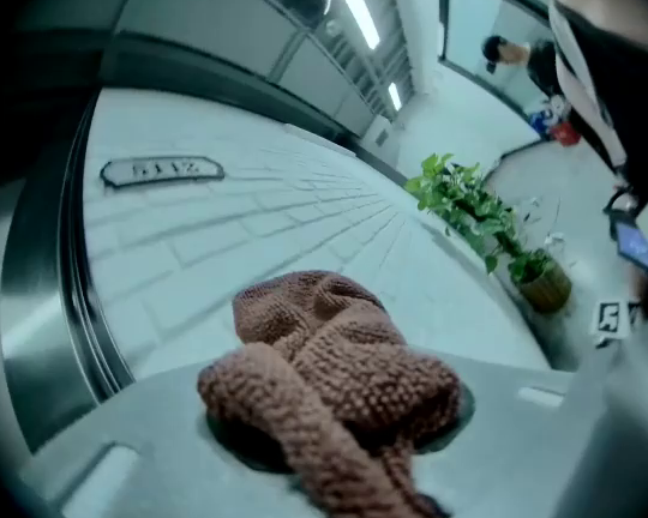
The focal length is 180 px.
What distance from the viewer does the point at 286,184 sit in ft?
1.739

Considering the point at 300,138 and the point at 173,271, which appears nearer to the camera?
the point at 173,271

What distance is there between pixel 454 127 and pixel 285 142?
481.6cm

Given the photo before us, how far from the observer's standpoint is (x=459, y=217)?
3.784 ft

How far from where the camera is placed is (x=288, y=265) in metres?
0.287

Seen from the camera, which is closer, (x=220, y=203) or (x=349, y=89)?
(x=220, y=203)

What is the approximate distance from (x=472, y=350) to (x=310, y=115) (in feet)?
10.532

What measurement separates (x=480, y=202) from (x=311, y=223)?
50.31 inches

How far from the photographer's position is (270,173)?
1.768 feet

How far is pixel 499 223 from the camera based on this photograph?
0.768 metres

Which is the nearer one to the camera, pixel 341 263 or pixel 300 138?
pixel 341 263

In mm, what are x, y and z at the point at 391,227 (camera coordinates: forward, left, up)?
(738, -291, 138)

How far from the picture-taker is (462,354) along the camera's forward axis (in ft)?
0.999

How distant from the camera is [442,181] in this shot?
112.5 centimetres

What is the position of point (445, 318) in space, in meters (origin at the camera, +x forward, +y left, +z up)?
(0.386, -0.304, -0.153)

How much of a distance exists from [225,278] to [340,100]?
9.915 feet

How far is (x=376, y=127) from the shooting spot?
10.349ft
